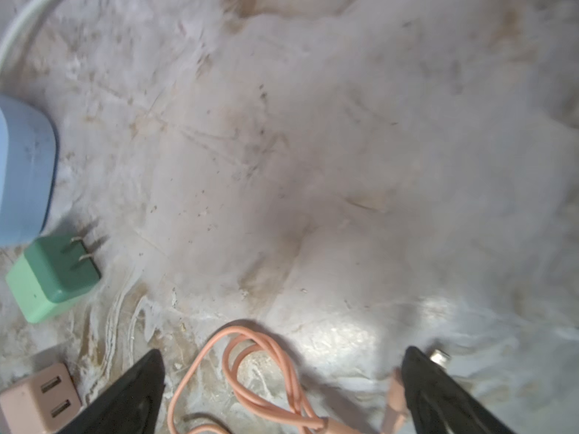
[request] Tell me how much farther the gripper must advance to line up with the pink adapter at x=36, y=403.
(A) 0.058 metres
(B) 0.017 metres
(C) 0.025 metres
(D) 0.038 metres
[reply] D
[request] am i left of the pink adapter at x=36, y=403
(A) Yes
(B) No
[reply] B
